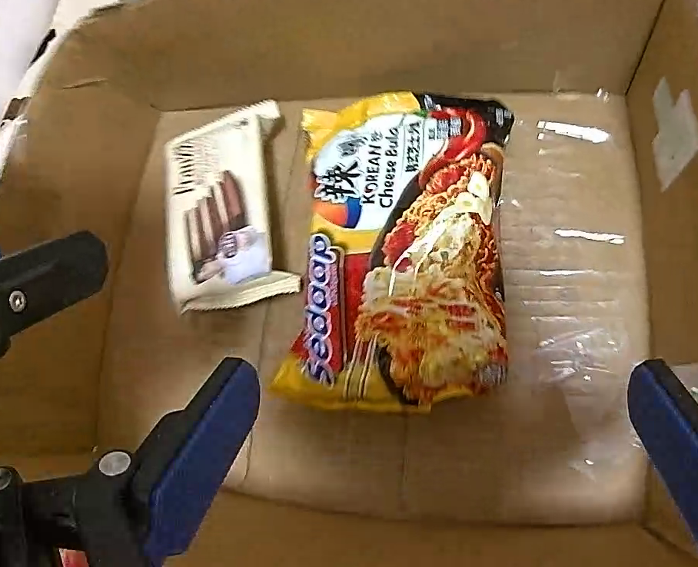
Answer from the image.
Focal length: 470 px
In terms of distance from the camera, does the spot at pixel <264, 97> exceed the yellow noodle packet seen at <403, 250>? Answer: yes
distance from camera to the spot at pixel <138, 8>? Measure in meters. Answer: Roughly 0.196 m from the viewpoint.
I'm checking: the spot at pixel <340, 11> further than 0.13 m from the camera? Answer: yes
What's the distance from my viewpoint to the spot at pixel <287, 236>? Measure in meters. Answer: It's roughly 0.228 m from the lens.
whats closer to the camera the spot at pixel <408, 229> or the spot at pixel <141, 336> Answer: Pretty sure it's the spot at pixel <408, 229>.
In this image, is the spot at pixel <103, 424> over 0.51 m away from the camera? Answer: no
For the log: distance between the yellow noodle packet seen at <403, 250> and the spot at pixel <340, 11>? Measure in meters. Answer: 0.114 m
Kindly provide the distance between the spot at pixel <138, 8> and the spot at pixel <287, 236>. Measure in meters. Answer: Somewhere around 0.141 m.
